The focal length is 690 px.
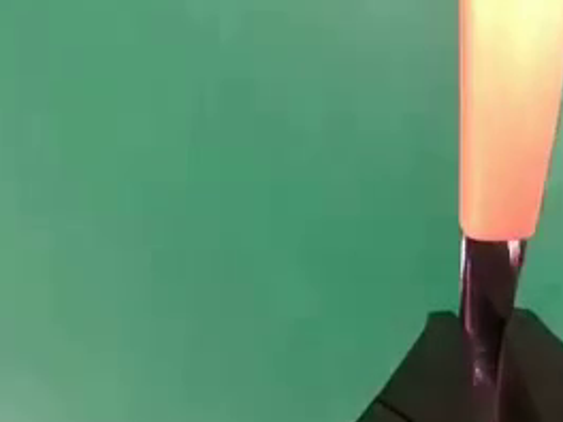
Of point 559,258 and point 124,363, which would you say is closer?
point 559,258

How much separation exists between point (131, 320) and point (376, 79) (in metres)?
0.10

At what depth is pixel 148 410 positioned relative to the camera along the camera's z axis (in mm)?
215

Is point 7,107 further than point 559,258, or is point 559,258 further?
point 7,107

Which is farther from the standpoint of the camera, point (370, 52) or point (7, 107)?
point (7, 107)

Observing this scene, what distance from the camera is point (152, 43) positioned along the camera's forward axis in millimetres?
206

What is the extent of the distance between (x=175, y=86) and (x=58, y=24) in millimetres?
42

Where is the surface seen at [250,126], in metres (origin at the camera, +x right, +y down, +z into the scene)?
(-0.008, -0.024, 0.198)

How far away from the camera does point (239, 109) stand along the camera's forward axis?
19.9 cm

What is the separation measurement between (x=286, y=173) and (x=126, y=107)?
53mm

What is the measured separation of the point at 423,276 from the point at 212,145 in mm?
71

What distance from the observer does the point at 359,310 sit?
193 mm

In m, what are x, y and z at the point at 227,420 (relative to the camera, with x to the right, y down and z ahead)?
(-0.015, 0.063, 0.207)

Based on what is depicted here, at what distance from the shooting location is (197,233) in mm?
208

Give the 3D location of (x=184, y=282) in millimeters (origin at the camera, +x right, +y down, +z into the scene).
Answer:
(-28, 21, 210)

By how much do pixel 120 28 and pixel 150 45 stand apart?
1.1cm

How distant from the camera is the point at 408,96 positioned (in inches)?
7.22

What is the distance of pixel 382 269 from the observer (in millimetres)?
189

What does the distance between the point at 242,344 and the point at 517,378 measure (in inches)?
5.38

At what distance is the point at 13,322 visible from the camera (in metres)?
0.23

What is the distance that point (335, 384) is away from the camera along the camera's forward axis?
0.20m
